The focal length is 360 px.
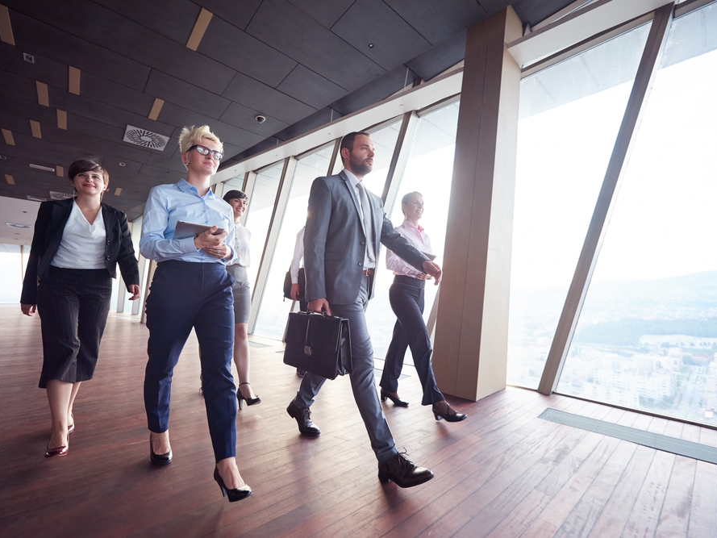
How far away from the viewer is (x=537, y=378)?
11.5ft

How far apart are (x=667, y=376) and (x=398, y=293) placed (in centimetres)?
220

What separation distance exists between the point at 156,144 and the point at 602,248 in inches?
281

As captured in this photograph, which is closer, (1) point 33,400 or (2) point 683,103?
(1) point 33,400

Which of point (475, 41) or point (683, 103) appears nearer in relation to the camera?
point (683, 103)

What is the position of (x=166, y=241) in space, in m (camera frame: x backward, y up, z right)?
(-1.40, 0.11, -0.75)

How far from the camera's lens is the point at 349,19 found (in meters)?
3.70

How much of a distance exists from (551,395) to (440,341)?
3.60 ft

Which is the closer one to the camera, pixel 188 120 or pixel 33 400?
pixel 33 400

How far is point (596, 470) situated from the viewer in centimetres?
184

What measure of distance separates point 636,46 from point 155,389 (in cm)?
482

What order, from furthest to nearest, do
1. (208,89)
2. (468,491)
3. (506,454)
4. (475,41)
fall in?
(208,89), (475,41), (506,454), (468,491)

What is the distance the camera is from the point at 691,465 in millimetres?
1988

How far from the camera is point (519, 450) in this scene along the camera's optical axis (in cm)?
204

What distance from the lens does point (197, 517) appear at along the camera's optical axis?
1.25m

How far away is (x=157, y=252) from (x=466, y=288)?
2593 mm

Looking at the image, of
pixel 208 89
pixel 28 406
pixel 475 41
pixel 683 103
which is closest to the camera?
pixel 28 406

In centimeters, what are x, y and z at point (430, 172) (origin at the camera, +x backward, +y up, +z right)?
(-502, 133, 98)

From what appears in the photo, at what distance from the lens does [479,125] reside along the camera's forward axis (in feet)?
11.5

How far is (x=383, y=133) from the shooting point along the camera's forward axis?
5.88 meters

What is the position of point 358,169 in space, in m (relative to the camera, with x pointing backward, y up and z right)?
(-1.85, 0.51, 0.00)

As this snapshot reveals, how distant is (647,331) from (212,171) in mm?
3466

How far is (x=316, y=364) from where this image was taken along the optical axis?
5.15 feet
